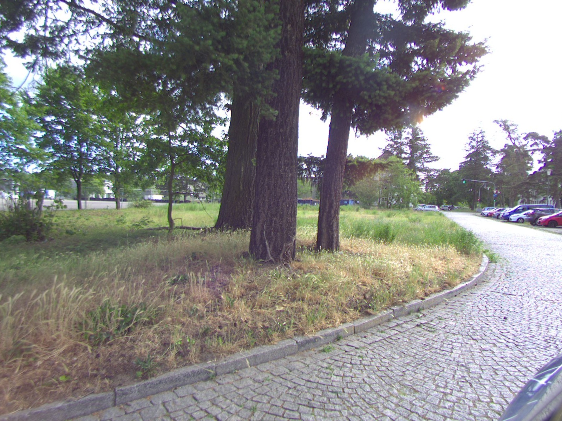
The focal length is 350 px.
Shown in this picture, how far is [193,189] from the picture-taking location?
1057 cm

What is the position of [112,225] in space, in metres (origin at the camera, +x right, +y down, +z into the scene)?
(-5.69, 0.49, 11.47)

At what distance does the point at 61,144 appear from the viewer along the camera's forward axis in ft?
78.9

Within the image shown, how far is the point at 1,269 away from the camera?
528cm

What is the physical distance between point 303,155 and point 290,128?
8.51 ft

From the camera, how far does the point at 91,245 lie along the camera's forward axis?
7353mm

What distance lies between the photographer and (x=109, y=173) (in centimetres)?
2441

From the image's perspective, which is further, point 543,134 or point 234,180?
point 543,134

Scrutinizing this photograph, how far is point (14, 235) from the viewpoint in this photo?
23.3 ft

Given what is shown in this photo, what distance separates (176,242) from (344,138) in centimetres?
405

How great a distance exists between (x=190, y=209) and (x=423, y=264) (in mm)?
25089

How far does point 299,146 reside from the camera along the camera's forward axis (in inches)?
224

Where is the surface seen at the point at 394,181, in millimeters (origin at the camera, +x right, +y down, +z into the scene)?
(21651, -5372, 67869)

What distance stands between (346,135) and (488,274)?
4.50 m

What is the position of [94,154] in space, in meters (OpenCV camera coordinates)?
(-12.93, -3.76, 23.47)

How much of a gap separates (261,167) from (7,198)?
6.84m

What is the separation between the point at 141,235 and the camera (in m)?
8.91

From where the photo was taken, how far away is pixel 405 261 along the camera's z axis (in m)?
7.42

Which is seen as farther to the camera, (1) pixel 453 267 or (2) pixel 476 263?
(2) pixel 476 263

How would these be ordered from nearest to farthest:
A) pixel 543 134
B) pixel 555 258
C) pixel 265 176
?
pixel 265 176 < pixel 555 258 < pixel 543 134

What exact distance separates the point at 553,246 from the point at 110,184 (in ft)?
78.7

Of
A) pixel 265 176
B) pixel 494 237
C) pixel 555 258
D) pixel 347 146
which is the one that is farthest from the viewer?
pixel 494 237
